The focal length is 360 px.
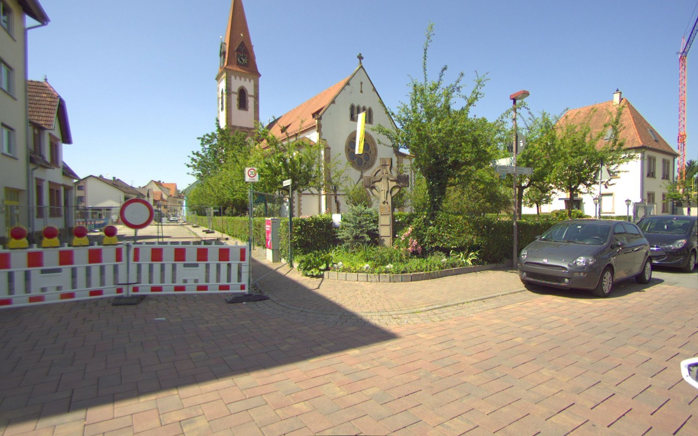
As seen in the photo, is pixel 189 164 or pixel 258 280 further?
pixel 189 164

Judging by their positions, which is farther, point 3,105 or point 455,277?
point 3,105

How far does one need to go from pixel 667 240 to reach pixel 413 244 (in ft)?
24.2

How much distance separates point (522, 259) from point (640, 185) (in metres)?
37.5

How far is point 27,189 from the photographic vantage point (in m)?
19.3

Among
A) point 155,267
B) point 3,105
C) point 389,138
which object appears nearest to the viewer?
point 389,138

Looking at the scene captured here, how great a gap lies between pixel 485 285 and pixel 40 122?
26.5m

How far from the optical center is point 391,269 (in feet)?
27.4

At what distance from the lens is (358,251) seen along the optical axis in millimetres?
9569

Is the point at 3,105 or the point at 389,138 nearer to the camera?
the point at 389,138

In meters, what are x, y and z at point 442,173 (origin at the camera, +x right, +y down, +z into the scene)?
(2.64, -1.31, 10.39)

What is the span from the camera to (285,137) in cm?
1500

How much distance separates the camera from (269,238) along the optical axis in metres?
11.6

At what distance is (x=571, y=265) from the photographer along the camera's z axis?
22.6ft

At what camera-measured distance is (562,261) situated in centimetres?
699

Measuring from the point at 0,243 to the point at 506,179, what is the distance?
21835mm

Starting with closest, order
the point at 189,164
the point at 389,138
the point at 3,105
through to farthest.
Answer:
1. the point at 389,138
2. the point at 3,105
3. the point at 189,164

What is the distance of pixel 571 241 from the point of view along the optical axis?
292 inches

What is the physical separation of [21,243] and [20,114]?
6526 mm

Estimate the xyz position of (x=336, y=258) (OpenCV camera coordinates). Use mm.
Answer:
(-412, 982, 9721)

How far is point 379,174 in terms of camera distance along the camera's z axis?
10311mm

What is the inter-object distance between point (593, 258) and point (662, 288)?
2143 millimetres

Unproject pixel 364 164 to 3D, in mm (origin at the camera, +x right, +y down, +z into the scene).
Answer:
(1641, -6889, 45303)
